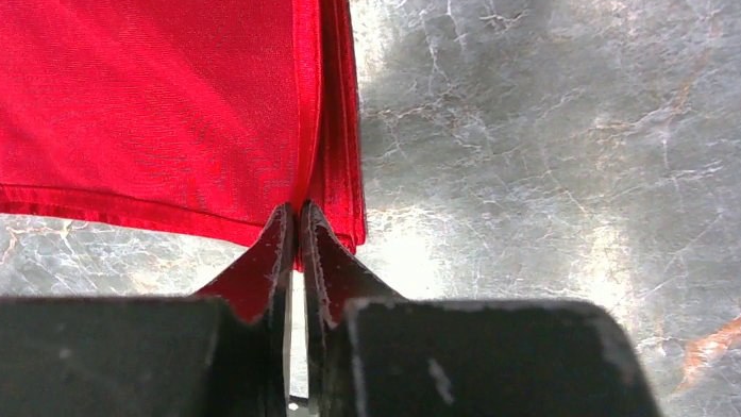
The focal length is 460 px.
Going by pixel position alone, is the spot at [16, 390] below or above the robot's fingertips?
below

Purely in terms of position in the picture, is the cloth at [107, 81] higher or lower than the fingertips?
higher

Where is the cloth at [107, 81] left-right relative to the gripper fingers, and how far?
7.3 centimeters left

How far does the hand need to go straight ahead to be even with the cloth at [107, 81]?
5.3 centimeters

